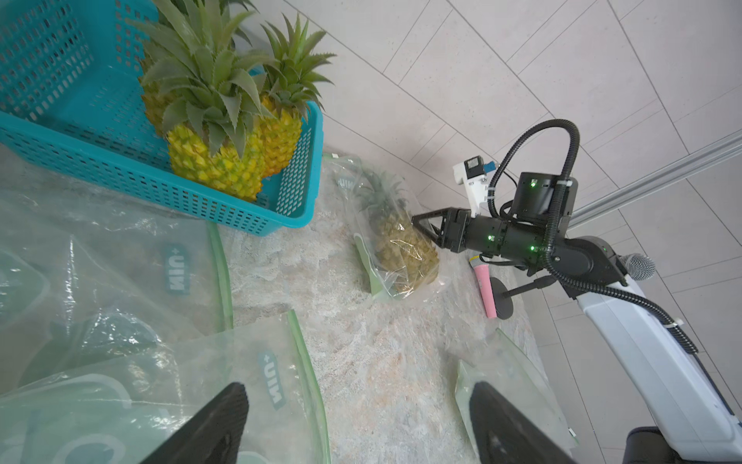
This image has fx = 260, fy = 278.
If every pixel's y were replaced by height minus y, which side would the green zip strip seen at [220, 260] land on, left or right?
left
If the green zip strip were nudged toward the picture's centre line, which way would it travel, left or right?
right
